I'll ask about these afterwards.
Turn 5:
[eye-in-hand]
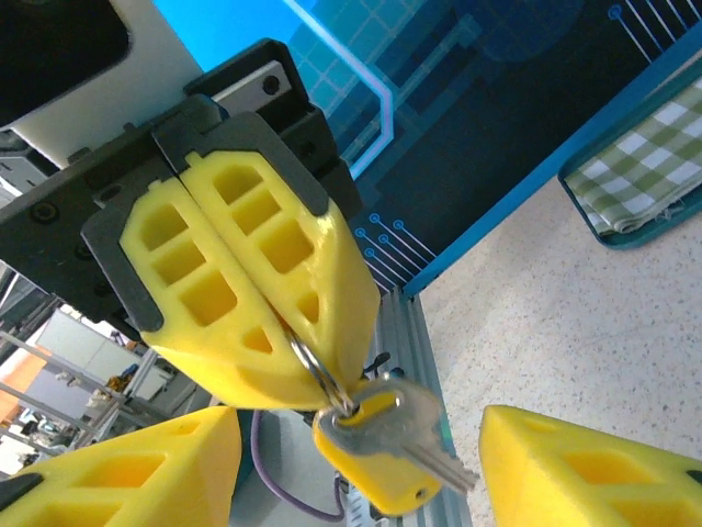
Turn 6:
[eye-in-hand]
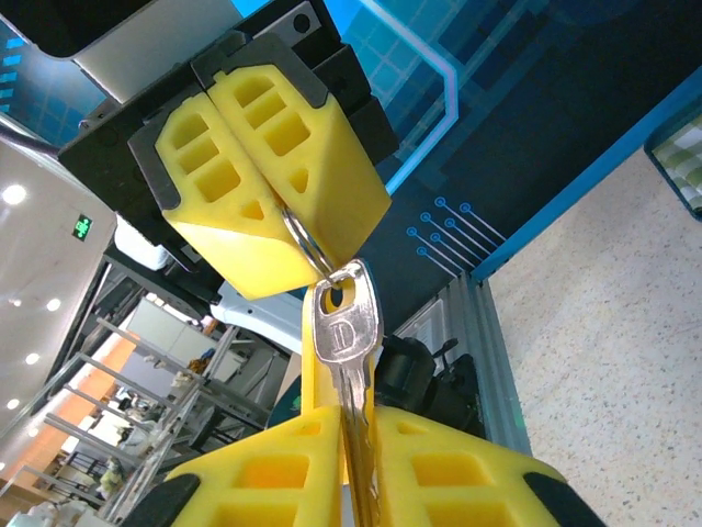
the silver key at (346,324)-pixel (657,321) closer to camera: the silver key at (346,324)
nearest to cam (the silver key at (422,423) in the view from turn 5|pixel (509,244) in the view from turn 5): the silver key at (422,423) in the view from turn 5
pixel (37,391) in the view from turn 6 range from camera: 468.2 cm
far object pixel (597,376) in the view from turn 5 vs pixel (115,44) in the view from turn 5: pixel (597,376) in the view from turn 5
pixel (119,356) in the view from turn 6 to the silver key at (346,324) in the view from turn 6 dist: 497.0 cm
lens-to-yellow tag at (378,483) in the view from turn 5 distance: 9.9 cm
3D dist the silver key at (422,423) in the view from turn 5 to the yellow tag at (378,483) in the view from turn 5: 2.3 cm
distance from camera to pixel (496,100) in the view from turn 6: 63.3 cm
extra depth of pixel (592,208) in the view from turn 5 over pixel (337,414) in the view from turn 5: 40.4 cm
